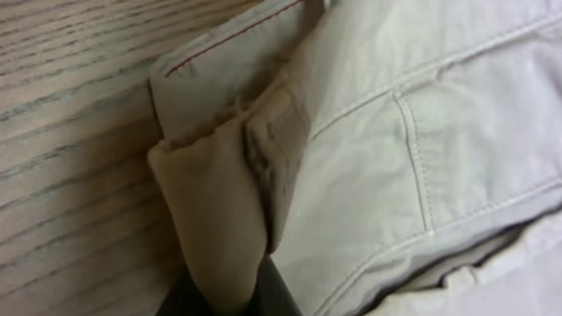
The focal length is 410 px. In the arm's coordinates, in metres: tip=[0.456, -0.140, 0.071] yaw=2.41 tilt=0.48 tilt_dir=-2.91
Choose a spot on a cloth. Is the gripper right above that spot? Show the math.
Cloth: at (431, 120)
Going straight down, the gripper lands at: (226, 274)
Error right in the image ~ 0.100 m
Error up in the image ~ 0.034 m
Image right, in the arm's axes = (cos(yaw), sin(yaw)) = (cos(2.41), sin(2.41)) = (-0.744, 0.668)
Image up, in the arm's axes = (-sin(yaw), cos(yaw)) = (-0.668, -0.744)
Move = error right * image right + error up * image up = 0.100 * (-0.744, 0.668) + 0.034 * (-0.668, -0.744) = (-0.097, 0.042) m
New position = tip + move = (0.456, -0.140) + (-0.097, 0.042) = (0.359, -0.098) m
Length of the move = sqrt((-0.097)**2 + 0.042**2) = 0.106 m
Lined up (within 0.02 m)? 0.106 >= 0.02, so no
